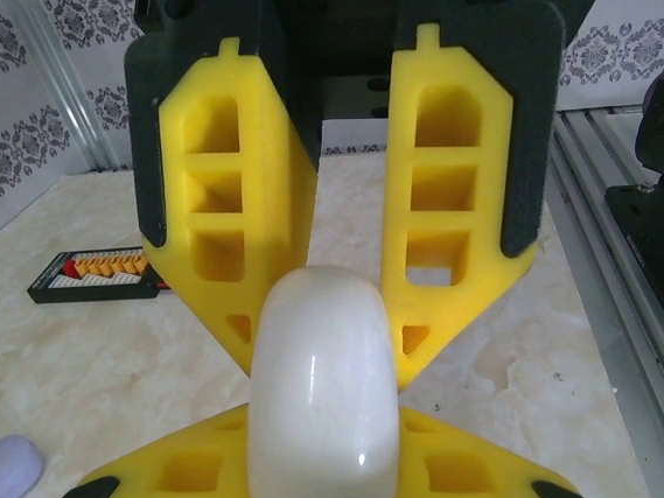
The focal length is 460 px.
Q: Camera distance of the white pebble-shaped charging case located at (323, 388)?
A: I'd estimate 56 mm.
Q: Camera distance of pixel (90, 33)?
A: I'd estimate 685 mm.
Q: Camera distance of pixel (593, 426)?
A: I'd estimate 285 mm.
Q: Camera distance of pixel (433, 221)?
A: I'd estimate 78 mm.
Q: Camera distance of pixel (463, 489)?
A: I'd estimate 70 mm.
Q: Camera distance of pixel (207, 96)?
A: I'd estimate 82 mm.
